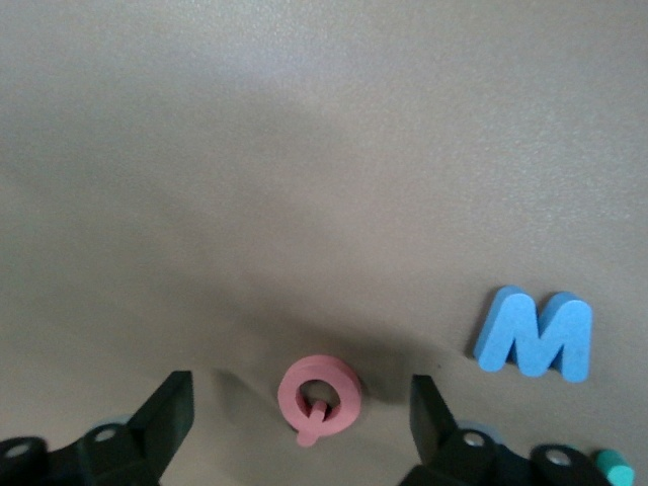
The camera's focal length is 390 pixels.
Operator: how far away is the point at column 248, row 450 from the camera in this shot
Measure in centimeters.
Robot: Approx. 16.8cm.
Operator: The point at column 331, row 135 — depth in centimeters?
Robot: Approx. 13.5cm.
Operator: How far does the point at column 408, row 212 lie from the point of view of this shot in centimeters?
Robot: Approx. 13.9cm.
